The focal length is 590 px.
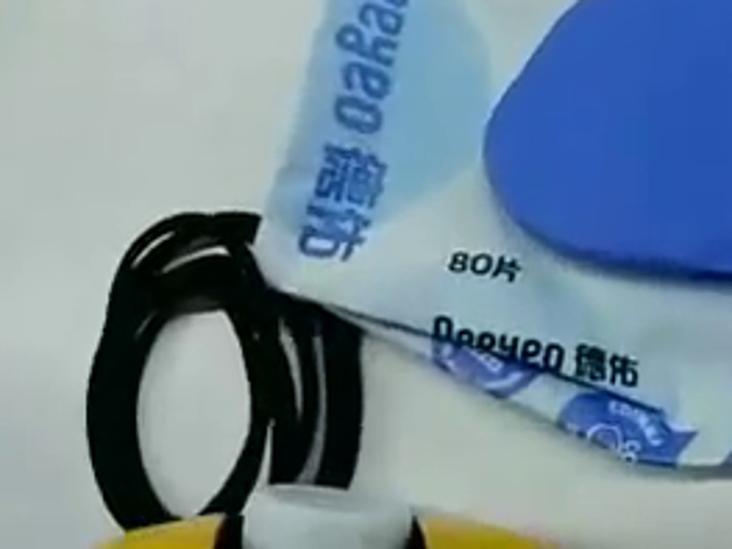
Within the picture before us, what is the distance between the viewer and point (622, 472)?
11.4 cm

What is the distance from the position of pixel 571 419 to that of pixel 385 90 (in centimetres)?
9.3

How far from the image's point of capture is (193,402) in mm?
185

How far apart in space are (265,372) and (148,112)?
156mm

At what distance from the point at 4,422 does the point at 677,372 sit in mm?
298

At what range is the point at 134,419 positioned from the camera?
0.19 metres

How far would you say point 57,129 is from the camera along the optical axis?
304 millimetres

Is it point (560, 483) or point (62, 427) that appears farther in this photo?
point (62, 427)

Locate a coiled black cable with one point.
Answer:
(204, 374)

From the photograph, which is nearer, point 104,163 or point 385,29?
point 385,29

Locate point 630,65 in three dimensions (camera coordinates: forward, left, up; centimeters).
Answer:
(11.9, -6.2, 4.7)

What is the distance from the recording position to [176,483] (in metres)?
0.18

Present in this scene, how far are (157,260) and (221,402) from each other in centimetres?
5.5

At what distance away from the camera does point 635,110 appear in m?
0.12

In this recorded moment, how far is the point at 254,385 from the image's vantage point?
156 mm

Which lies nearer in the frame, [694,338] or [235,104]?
[694,338]

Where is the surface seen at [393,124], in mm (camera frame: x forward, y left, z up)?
(147, -8, 38)

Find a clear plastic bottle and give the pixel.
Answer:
(313, 536)

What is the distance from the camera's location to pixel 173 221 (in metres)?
0.19
